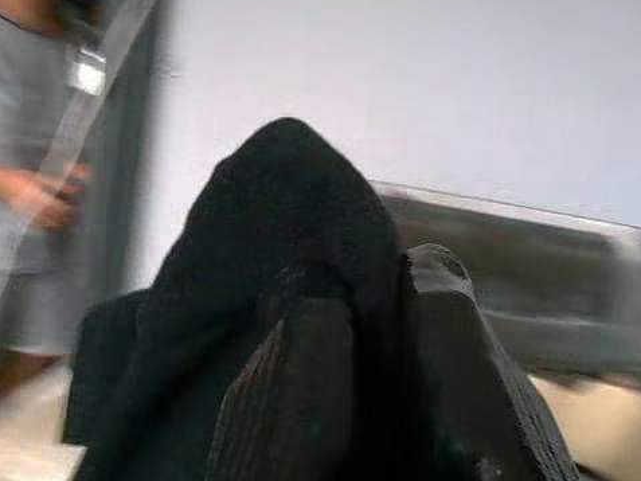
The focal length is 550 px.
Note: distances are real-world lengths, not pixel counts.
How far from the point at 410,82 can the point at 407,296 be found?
816mm

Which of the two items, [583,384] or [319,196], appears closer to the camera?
[319,196]

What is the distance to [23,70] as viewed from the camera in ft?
3.238

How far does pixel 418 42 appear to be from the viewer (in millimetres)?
843

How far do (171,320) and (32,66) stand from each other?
107.8 centimetres

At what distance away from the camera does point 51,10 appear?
1.003 metres

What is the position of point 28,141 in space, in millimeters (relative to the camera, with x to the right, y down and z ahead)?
(-548, -186, 1010)

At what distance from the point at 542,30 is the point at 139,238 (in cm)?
73.2

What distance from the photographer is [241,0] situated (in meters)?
0.883

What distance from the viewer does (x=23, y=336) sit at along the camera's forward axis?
107.1 cm

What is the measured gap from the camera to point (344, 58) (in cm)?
85.6

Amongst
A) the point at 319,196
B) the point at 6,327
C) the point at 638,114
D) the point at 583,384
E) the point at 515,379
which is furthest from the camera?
the point at 6,327

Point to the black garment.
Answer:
(227, 368)

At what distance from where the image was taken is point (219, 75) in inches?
35.14

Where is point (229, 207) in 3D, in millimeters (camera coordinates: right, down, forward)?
(-17, -6, 102)

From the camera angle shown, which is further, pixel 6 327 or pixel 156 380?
pixel 6 327

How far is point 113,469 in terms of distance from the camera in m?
0.106

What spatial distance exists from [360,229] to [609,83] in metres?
0.890
